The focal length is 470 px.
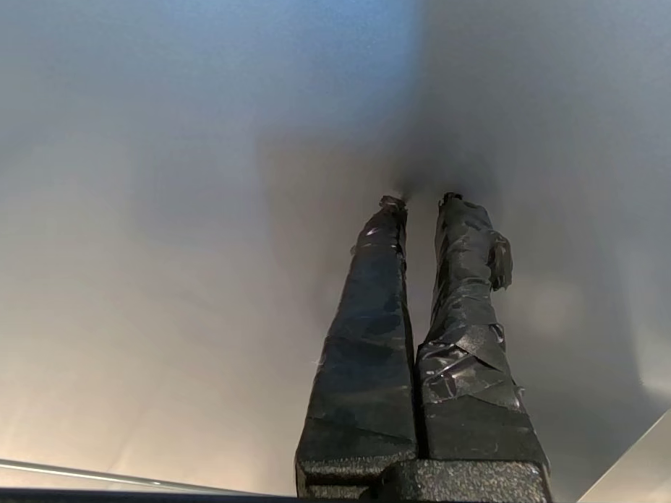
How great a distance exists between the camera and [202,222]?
0.146 m

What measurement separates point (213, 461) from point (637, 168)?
278 millimetres

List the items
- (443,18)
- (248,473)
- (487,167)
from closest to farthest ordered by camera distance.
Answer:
1. (443,18)
2. (487,167)
3. (248,473)

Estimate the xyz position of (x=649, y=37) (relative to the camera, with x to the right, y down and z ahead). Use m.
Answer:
(0.064, -0.043, 0.092)

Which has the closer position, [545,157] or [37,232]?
[545,157]

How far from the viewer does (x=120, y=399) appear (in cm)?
24.4

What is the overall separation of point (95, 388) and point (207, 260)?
131mm

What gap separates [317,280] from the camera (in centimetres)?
15.7

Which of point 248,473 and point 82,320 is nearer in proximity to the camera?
point 82,320

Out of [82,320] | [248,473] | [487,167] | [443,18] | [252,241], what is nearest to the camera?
[443,18]

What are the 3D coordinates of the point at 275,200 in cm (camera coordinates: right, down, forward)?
(-1.7, -1.5, 13.6)

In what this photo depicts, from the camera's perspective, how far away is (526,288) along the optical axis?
147 millimetres

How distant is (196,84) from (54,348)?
16.0 centimetres

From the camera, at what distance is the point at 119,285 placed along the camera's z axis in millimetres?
174

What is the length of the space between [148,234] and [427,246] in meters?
0.089

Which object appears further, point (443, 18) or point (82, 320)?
point (82, 320)

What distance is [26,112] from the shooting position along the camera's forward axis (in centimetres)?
12.6

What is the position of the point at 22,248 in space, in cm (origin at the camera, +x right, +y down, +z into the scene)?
(-10.7, -0.1, 16.6)

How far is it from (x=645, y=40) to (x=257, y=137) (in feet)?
0.292

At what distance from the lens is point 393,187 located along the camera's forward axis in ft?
0.418

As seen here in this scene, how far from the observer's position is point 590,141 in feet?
0.360

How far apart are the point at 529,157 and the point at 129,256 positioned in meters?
0.129

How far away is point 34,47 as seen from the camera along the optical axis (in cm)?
11.4
